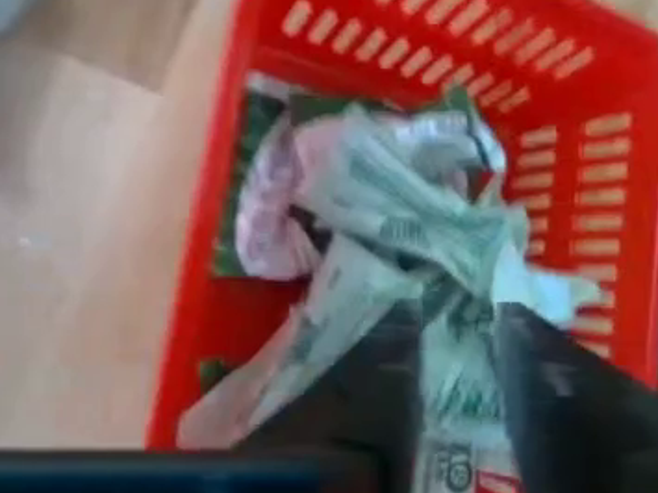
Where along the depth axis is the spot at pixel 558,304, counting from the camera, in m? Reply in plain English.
The camera sees the spot at pixel 558,304 at a depth of 0.148 m.

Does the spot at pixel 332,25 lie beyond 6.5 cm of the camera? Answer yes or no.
yes

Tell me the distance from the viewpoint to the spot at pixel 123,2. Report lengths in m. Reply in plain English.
Measured from the camera, the spot at pixel 123,2 is 0.153 m away.

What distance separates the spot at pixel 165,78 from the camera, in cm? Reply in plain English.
The spot at pixel 165,78 sits 15.5 cm from the camera.

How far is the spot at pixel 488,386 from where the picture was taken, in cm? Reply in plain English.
Looking through the camera, the spot at pixel 488,386 is about 14.0 cm away.

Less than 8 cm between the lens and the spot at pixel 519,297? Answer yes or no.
no

